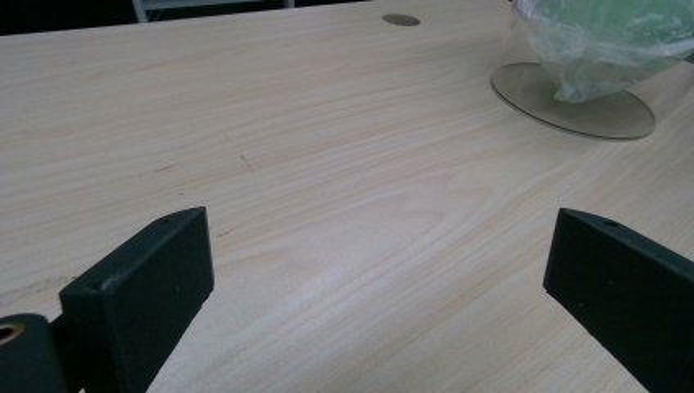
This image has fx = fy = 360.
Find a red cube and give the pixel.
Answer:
No red cube in this image
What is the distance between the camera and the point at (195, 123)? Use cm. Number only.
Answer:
24.5
